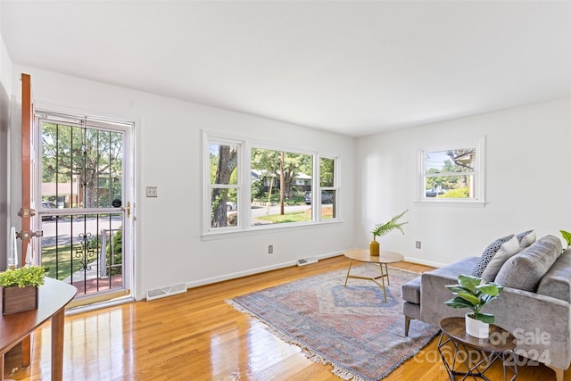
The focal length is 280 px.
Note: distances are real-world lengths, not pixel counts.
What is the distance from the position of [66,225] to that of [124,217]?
56cm

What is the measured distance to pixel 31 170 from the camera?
6.98 feet

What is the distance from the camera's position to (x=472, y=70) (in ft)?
8.60

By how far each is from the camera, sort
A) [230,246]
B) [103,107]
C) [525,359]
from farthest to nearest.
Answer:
[230,246], [103,107], [525,359]

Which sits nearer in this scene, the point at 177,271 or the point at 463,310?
the point at 463,310

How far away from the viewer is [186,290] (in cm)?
343

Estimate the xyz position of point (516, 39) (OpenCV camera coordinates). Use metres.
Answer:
(1.74, -1.14, 2.11)

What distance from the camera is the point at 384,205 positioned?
5250mm

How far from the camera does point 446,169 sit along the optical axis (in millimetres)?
4539

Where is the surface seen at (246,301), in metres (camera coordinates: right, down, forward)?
(-0.43, 1.24, 3.13)

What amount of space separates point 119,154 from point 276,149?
2186 mm

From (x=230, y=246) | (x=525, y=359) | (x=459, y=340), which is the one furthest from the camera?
(x=230, y=246)

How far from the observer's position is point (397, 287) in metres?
3.53

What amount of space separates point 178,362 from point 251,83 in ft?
8.47

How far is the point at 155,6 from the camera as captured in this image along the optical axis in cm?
175

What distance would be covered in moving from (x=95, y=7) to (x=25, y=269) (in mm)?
1580

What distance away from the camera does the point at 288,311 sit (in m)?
2.84

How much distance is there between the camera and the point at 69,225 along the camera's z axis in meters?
3.11

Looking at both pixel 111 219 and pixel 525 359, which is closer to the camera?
pixel 525 359

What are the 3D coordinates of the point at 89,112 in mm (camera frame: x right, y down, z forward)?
(-2022, -801, 2887)

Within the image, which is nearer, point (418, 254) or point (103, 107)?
point (103, 107)

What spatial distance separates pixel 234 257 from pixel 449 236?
3348mm

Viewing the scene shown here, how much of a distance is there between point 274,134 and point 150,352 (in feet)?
10.7
